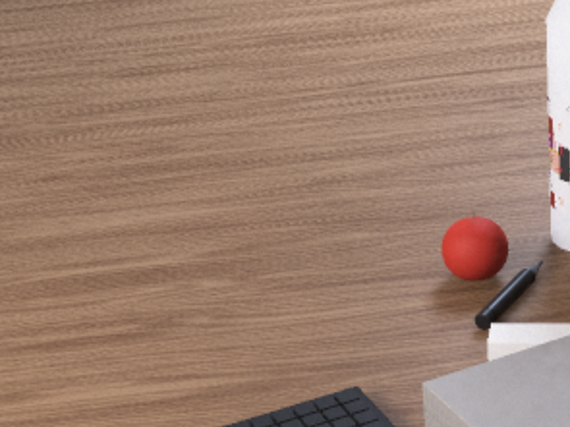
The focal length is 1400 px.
What's the distance to point (203, 275) from the camera position? Answer in metres. Digits only.
1.45

From the camera's point of view, which is nearer: point (246, 24) or point (439, 406)?
point (439, 406)

Depth of point (99, 404) from the viewer? Answer in metres. Digits only.
1.23

Depth order question: does point (14, 215) come after point (68, 416) going away from the camera? Yes or no?
yes

From this vantage point, how far off is point (172, 28)? Answer in metres. Digits only.
2.33

Kindly provide the distance between point (246, 24) and point (68, 416). Answer in metres. Digits only.
1.20

